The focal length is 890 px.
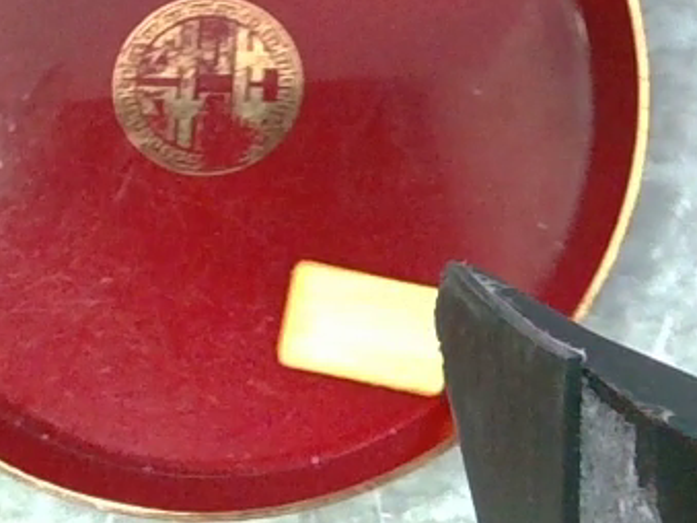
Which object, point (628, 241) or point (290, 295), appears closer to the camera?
point (290, 295)

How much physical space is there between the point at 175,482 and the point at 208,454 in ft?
0.049

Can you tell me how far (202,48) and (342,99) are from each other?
0.056 metres

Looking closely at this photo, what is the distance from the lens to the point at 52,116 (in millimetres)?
320

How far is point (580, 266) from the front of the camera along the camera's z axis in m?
0.310

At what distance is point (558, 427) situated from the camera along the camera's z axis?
0.104 m

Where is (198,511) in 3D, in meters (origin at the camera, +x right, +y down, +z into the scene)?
(-0.048, 0.078, 0.285)

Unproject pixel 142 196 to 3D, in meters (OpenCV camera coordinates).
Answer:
(-0.075, -0.023, 0.319)

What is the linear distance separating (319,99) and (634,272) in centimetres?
12.6

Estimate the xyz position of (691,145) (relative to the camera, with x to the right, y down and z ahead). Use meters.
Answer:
(0.122, -0.043, 0.339)

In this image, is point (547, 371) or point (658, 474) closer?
point (658, 474)

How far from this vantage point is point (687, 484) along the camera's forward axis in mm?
78

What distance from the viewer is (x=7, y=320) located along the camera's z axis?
1.018 ft

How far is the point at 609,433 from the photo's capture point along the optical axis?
0.092 meters

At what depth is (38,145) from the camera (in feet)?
1.045

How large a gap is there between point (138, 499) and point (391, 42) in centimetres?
18.3

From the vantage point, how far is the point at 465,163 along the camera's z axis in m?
0.327

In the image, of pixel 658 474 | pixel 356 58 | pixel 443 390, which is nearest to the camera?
pixel 658 474

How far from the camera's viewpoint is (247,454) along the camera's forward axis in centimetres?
31.1

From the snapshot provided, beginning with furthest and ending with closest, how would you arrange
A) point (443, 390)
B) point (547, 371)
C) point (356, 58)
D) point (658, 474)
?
1. point (356, 58)
2. point (443, 390)
3. point (547, 371)
4. point (658, 474)

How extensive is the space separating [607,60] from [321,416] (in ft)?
0.525
